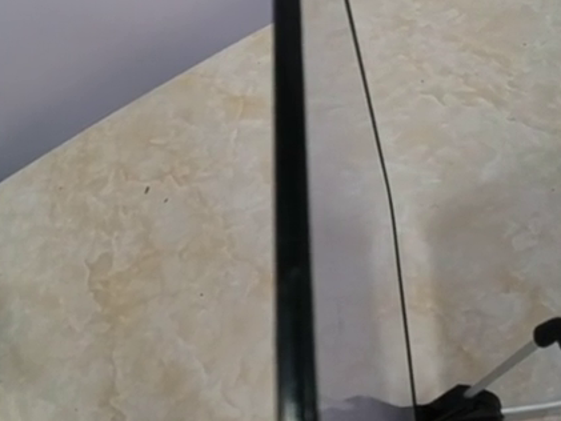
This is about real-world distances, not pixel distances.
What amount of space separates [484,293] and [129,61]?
458mm

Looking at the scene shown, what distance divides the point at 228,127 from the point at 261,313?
19.9cm

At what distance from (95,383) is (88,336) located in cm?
4.5

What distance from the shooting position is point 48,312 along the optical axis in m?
0.566

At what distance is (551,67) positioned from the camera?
0.516m

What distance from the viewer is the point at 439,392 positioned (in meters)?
0.405

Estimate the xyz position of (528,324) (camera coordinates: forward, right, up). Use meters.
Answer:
(0.408, 0.156, -0.071)

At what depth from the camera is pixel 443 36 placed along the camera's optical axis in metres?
0.580

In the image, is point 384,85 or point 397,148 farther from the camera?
point 384,85

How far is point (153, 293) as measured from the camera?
0.534 m

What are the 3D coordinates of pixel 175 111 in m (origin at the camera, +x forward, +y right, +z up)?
(0.654, -0.102, 0.096)

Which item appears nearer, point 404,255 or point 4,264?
point 404,255

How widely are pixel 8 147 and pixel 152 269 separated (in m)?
0.295

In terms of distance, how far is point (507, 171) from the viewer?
477 mm

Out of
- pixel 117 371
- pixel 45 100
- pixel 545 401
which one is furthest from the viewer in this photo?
pixel 45 100

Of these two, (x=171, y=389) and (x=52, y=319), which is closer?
(x=171, y=389)

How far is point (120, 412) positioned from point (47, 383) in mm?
81

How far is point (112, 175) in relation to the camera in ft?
2.081

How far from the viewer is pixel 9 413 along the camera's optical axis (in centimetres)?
51.9

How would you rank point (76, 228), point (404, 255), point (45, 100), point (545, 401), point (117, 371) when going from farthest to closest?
point (45, 100) → point (76, 228) → point (117, 371) → point (404, 255) → point (545, 401)

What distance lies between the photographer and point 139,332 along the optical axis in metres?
0.518

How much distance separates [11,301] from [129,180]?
155mm

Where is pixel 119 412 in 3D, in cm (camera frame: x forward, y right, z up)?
(48.3, -11.9, -14.8)
